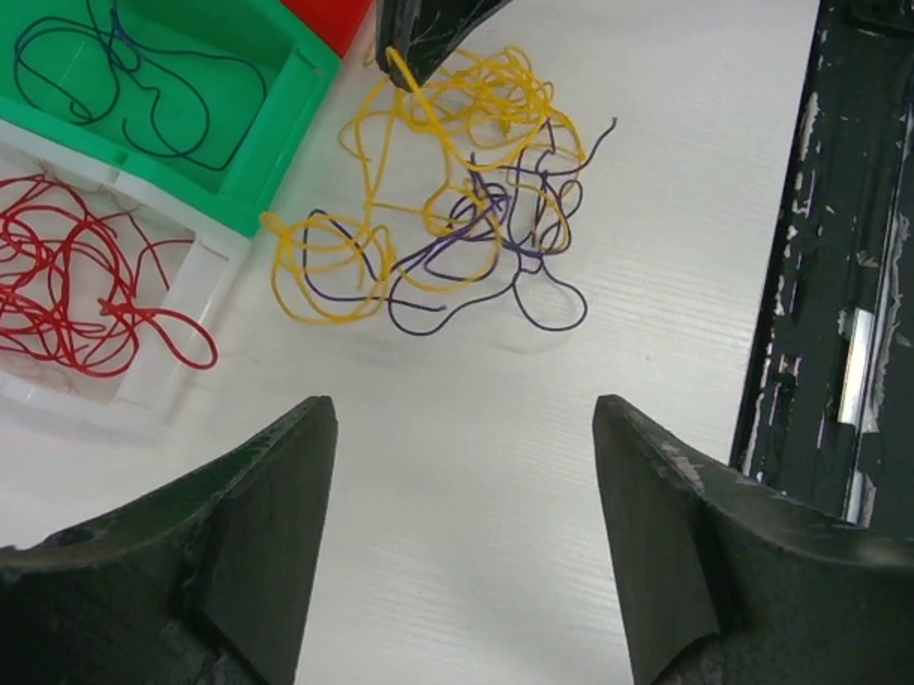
forward reach from fingertips to the green plastic bin at 114,107 = 28.2 cm
jaw tip to the red bin at 327,3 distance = 30.9 cm
the green plastic bin at 114,107 left/right of gripper = Left
